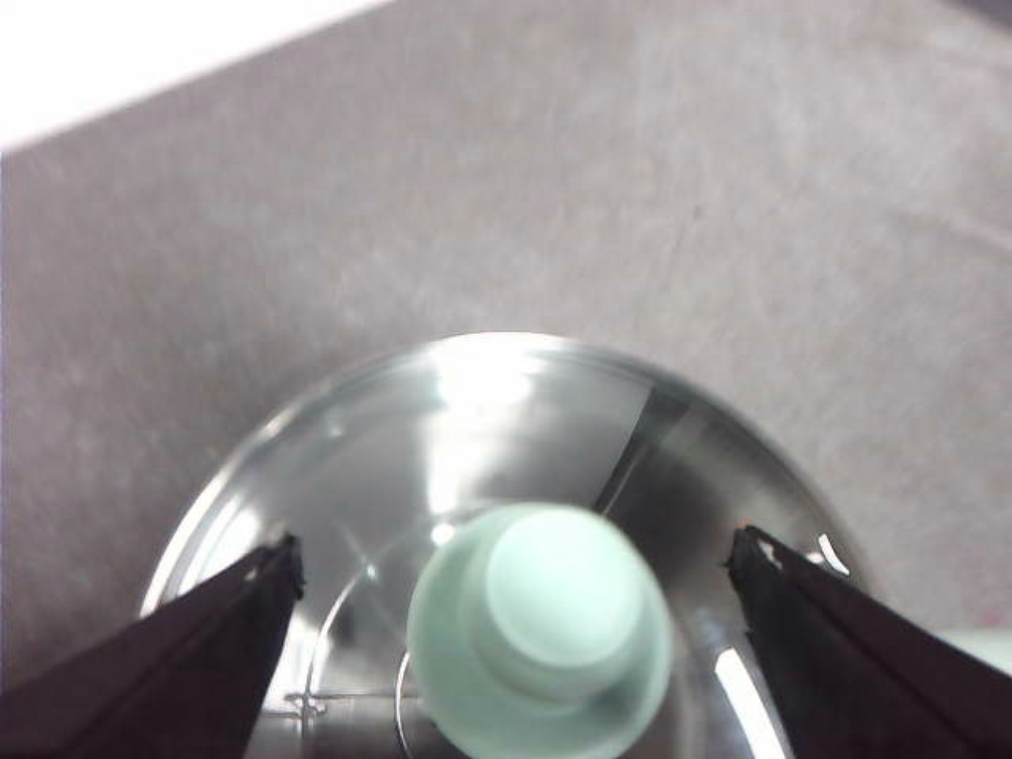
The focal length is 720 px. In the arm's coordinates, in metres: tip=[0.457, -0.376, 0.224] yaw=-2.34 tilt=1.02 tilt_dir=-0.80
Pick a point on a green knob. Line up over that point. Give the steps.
Green knob: pixel (541, 625)
Going straight down, the gripper lands at: (523, 552)
Error right in the image ≈ 0.003 m
Error up in the image ≈ -0.013 m
Image right, in the arm's axes = (cos(yaw), sin(yaw)) = (cos(-2.34), sin(-2.34)) = (-0.696, -0.718)
Image up, in the arm's axes = (-sin(yaw), cos(yaw)) = (0.718, -0.696)
Move = error right × image right + error up × image up = 0.003 × (-0.696, -0.718) + (-0.013) × (0.718, -0.696) = (-0.011, 0.007) m
New position = tip + move = (0.457, -0.376) + (-0.011, 0.007) = (0.446, -0.369) m
Distance to move = √((-0.011)² + 0.007²) = 0.013 m
Lined up already (within 0.02 m)? 0.013 < 0.02, so yes
